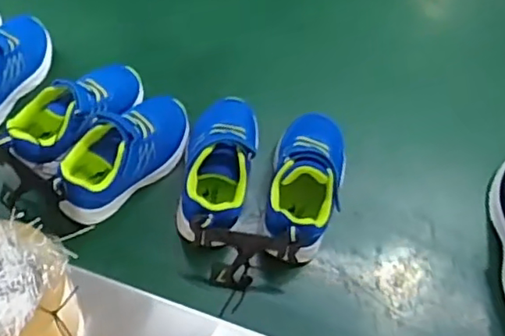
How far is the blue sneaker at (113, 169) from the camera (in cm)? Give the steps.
Edges: (58, 204), (185, 109)
True span across the line of sight ≈ 16.3 cm
Span in the image = √((185 - 58)² + (204 - 109)²) = 159 px
Focal length ≈ 590 px
Distance = focal length × true span / span in the image = 590 × 16.3 / 159 = 60.5 cm
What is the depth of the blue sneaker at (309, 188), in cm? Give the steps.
Edges: (318, 113), (292, 263)
True span across the line of sight ≈ 15.4 cm
Span in the image = √((318 - 292)² + (263 - 113)²) = 152 px
Distance = focal length × true span / span in the image = 590 × 15.4 / 152 = 59.8 cm
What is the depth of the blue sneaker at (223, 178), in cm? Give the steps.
Edges: (227, 97), (194, 242)
True span across the line of sight ≈ 15.1 cm
Span in the image = √((227 - 194)² + (242 - 97)²) = 149 px
Distance = focal length × true span / span in the image = 590 × 15.1 / 149 = 59.8 cm
